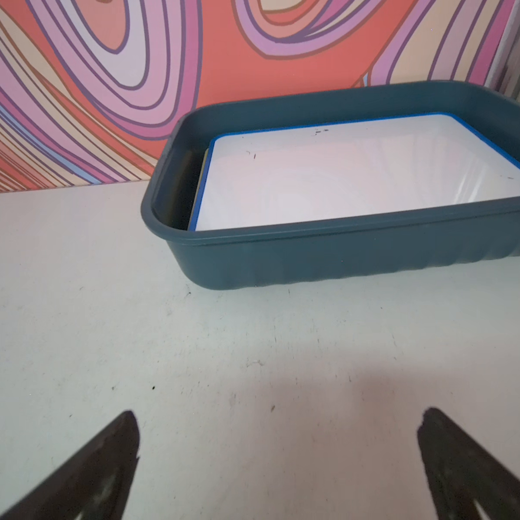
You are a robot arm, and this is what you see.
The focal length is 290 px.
Report the depth value at the whiteboard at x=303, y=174.
Answer:
29.8 cm
Sideways, where's the whiteboard compared to the fingertips?
Answer:
1.8 cm to the right
How far vertically does the whiteboard sit from the gripper's forward line, in the gripper's own frame?
Answer:
2.8 cm up
